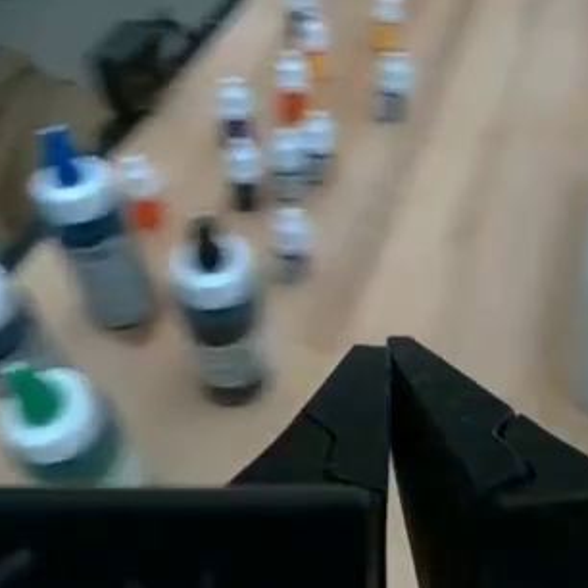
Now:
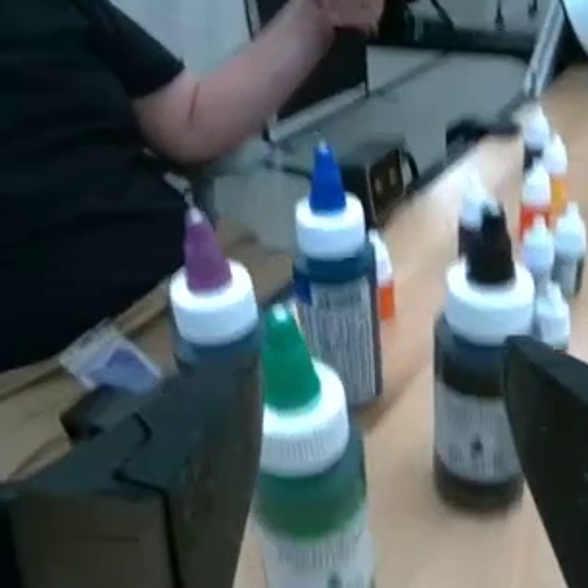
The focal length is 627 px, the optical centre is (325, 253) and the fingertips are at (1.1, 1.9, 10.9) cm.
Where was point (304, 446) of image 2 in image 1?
[59, 447]
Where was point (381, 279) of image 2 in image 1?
[141, 195]
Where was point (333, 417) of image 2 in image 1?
[79, 424]
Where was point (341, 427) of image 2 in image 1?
[87, 425]
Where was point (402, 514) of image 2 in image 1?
[172, 412]
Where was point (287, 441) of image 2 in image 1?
[44, 447]
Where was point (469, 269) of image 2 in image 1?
[193, 257]
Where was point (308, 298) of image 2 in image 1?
[66, 248]
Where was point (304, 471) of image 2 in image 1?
[63, 461]
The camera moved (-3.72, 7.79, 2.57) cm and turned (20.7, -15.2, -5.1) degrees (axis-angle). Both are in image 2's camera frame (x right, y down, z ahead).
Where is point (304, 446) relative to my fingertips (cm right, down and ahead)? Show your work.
In image 1: (59, 447)
Lens distortion: small
Corrected for the turn = (59, 447) rotated by (-20.7, 15.2, 5.1) degrees = (182, 688)
Disparity in y = 688 − 446 = 242 px
Pixels from centre = 688 − 253 = 435 px
Depth = (focal length × move down − pixels from centre × move ahead) ÷ disparity = (627 × 7.79 − 435 × 2.57) ÷ 242 = (4884.33 − 1117.95) ÷ 242 = 3766.38 ÷ 242 = 15.6 cm
Right of the camera = (x − centre x) × depth ÷ focal length = (304 − 325) × 15.6 ÷ 627 = -0.5 cm
Down from the camera = (y − centre y) × depth ÷ focal length = (446 − 253) × 15.6 ÷ 627 = 4.8 cm
Offset = (right, down, depth) − fingertips = (-0.5, 4.8, 15.6) − (1.1, 1.9, 10.9) = (-1.6, 2.9, 4.7) cm
Would the fingertips close on that exact spot? no
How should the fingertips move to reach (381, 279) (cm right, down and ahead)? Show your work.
In image 1: (141, 195)
Lens distortion: small
Corrected for the turn = (141, 195) rotated by (-20.7, 15.2, 5.1) degrees = (307, 416)
Disparity in y = 416 − 279 = 137 px
Pixels from centre = 416 − 253 = 163 px
Depth = (focal length × move down − pixels from centre × move ahead) ÷ disparity = (627 × 7.79 − 163 × 2.57) ÷ 137 = (4884.33 − 418.91) ÷ 137 = 4465.42 ÷ 137 = 32.6 cm
Right of the camera = (x − centre x) × depth ÷ focal length = (381 − 325) × 32.6 ÷ 627 = 2.9 cm
Down from the camera = (y − centre y) × depth ÷ focal length = (279 − 253) × 32.6 ÷ 627 = 1.4 cm
Offset = (right, down, depth) − fingertips = (2.9, 1.4, 32.6) − (1.1, 1.9, 10.9) = (1.8, -0.5, 21.7) cm
Would the fingertips close on that exact spot? no
